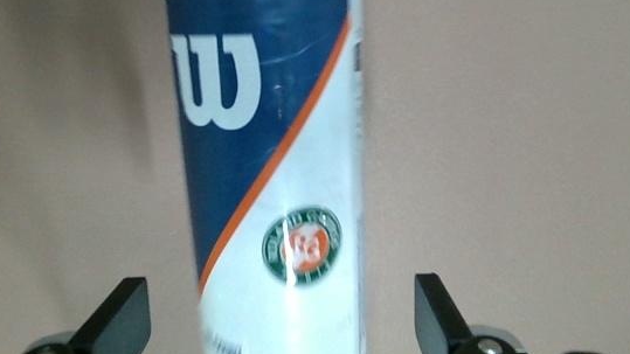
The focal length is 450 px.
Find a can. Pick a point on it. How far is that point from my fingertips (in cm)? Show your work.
Where the fingertips would meet: pixel (282, 283), depth ≈ 16.4 cm
Can: pixel (275, 129), depth ≈ 14.0 cm
Ahead = object depth - fingertip depth = 14.0 - 16.4 = -2.4 cm
Right of the fingertips ≈ -0.1 cm
Down from the fingertips ≈ -5.7 cm
Straight-line distance = sqrt(ahead^2 + right^2 + down^2) = sqrt((-2.4)^2 + (-0.1)^2 + (-5.7)^2) = 6.2 cm
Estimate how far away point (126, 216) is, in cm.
22.6
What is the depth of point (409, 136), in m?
0.235
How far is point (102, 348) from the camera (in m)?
0.116
